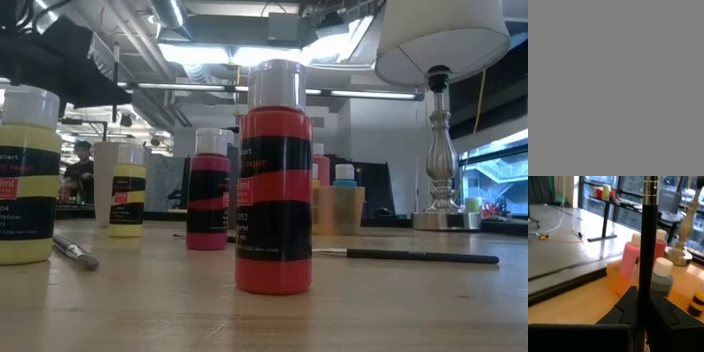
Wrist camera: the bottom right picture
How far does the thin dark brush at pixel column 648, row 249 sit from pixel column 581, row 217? Around 14.9 feet
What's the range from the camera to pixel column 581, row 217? Around 14.2 feet
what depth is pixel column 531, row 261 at Around 6.8 feet
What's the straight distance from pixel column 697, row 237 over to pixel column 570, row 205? Around 12.8 feet
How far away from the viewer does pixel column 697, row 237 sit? Around 10.4 feet
